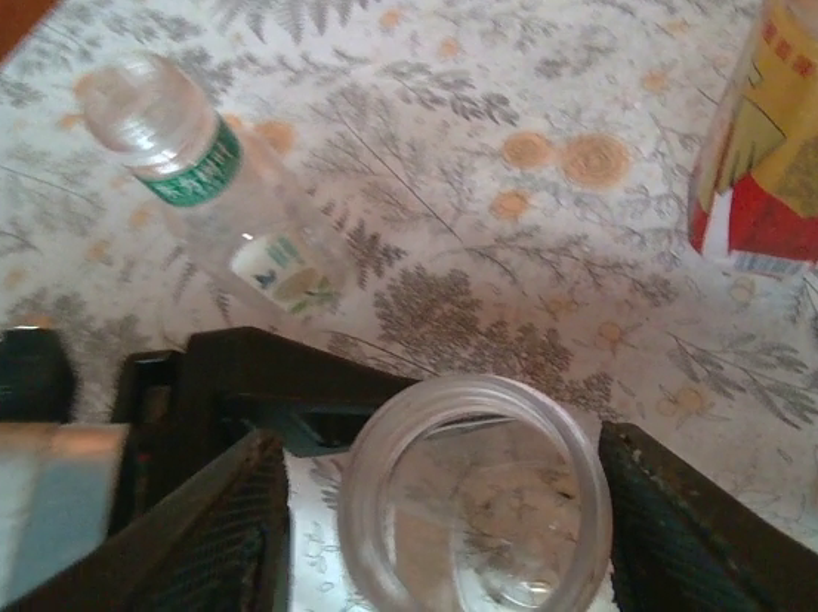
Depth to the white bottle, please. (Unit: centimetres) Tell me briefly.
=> The camera is separated from the white bottle by 24 centimeters.
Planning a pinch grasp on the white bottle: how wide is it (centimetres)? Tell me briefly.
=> Measured across, the white bottle comes to 4 centimeters.
